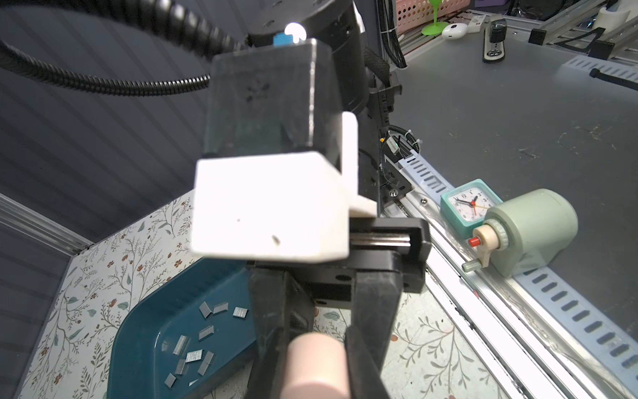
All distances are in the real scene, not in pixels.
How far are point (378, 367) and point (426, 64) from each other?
0.708 m

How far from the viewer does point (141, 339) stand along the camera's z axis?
1.225ft

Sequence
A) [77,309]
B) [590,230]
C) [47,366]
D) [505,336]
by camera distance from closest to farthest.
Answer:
[505,336]
[590,230]
[47,366]
[77,309]

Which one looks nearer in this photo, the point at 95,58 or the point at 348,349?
the point at 348,349

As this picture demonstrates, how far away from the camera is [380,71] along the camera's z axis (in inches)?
8.35

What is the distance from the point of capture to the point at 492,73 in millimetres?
531

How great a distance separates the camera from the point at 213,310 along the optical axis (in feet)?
1.299

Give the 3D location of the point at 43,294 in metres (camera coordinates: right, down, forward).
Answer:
(-0.664, 0.214, 0.564)

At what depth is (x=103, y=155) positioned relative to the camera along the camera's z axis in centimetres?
57.9

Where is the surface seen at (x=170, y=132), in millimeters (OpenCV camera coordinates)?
(-375, -157, 603)

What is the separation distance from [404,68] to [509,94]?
0.268m

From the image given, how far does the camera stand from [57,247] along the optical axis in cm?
64.0

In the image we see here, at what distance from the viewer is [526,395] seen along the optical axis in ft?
0.782

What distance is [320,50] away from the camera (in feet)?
0.229

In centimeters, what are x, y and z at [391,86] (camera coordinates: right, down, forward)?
(6.4, -9.3, 21.7)

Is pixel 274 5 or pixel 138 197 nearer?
pixel 274 5

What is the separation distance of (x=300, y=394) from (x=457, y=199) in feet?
1.183

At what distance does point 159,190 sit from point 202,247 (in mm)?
749

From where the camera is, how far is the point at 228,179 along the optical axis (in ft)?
0.217

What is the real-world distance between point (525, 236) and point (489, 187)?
0.510ft

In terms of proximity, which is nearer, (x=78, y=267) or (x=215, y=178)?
(x=215, y=178)

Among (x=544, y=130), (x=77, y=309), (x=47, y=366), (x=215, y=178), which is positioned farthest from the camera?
(x=77, y=309)

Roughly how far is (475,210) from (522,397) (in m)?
0.192
